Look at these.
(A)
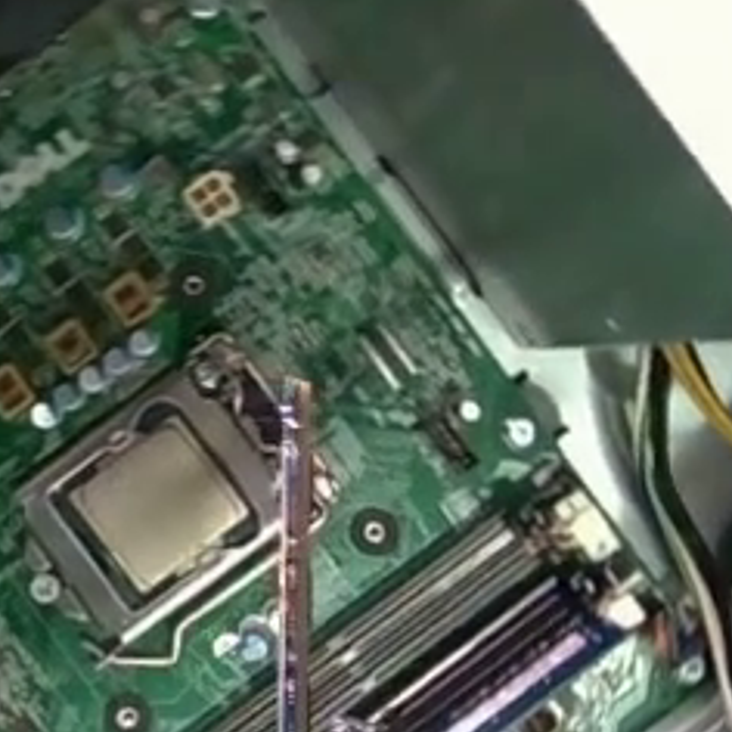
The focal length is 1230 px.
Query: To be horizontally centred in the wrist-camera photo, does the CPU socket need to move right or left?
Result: right
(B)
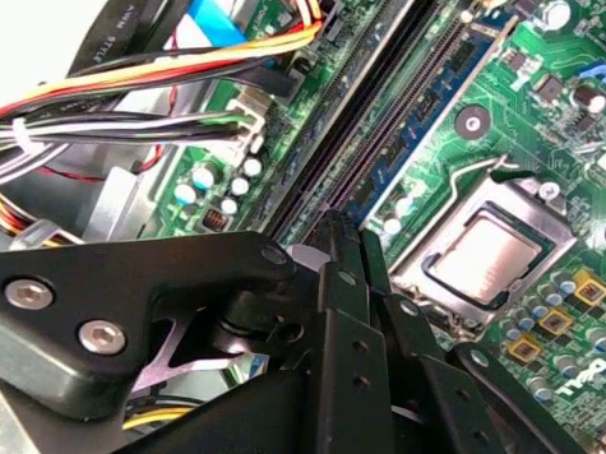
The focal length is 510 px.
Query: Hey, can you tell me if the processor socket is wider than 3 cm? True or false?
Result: true
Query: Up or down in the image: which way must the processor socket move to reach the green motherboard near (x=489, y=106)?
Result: up
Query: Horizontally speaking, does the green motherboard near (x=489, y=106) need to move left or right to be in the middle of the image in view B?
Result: left
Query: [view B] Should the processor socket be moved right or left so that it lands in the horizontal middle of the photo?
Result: left
